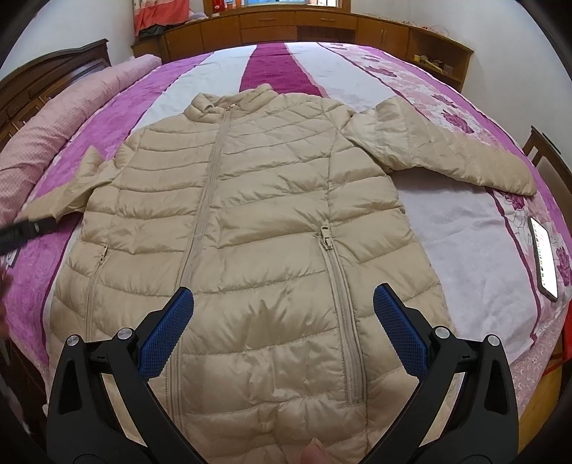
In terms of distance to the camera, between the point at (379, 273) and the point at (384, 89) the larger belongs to the point at (384, 89).
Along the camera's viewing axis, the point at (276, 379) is 12.6cm out.
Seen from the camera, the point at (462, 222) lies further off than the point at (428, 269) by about 4.9cm.
